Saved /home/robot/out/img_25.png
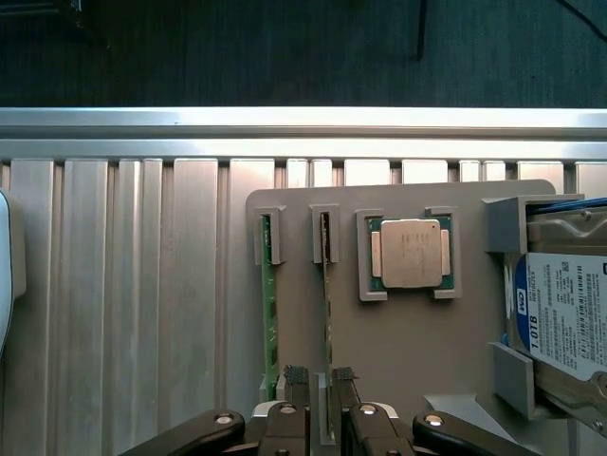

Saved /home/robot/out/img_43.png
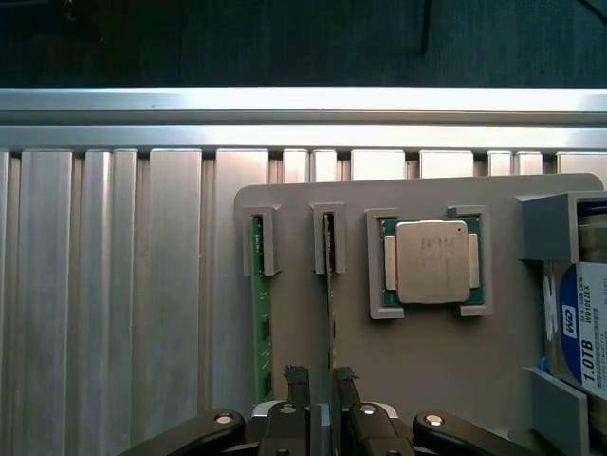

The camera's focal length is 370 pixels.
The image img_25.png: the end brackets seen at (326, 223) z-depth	231 millimeters
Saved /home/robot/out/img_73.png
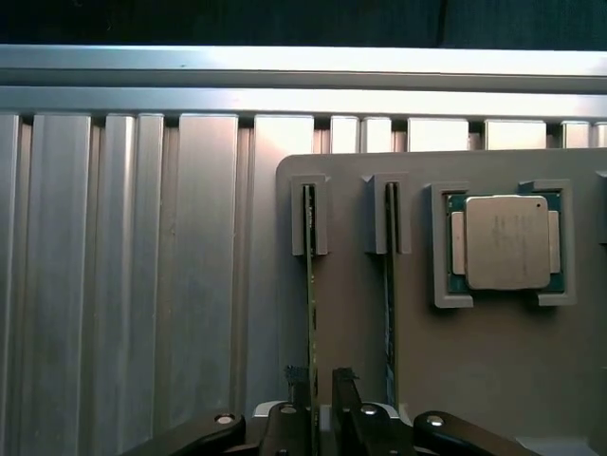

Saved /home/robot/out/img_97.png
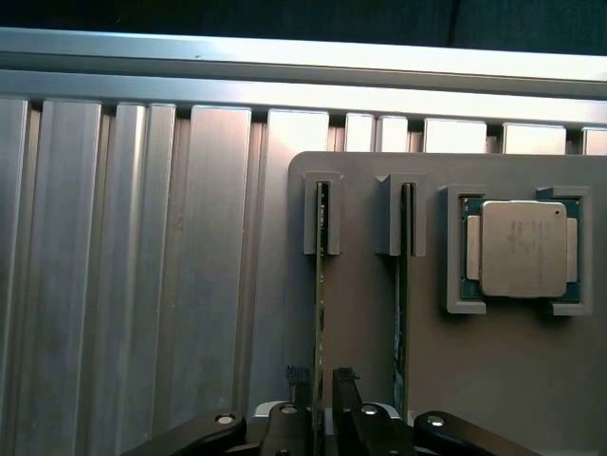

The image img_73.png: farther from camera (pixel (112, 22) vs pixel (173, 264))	pixel (112, 22)
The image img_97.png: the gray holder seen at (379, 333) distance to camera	179 millimeters
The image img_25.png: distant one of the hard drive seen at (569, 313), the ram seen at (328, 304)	the ram
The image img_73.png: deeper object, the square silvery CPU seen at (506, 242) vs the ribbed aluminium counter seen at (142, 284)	the ribbed aluminium counter
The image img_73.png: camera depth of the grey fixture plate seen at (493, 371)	181 millimeters
